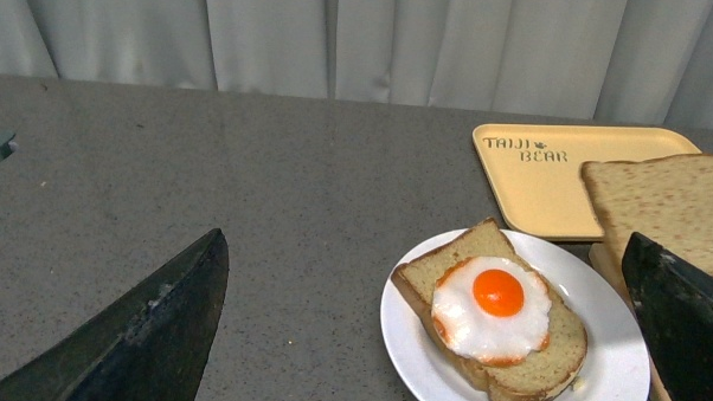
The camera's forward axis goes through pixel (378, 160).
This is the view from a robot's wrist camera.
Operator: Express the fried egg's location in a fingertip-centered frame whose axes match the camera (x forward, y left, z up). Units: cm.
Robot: (23.7, -7.1, -8.5)
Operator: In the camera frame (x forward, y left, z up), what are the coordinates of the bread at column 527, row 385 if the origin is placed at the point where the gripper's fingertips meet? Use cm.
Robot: (21.8, -9.1, -13.4)
